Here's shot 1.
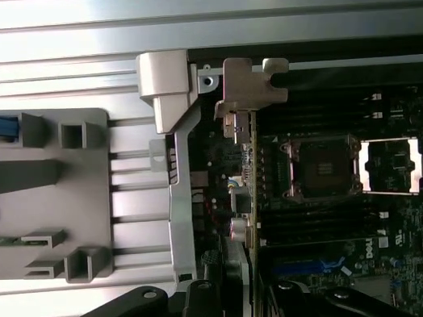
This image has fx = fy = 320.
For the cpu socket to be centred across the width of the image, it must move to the left.
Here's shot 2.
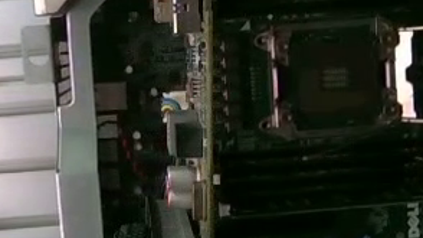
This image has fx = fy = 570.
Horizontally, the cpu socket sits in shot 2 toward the right.
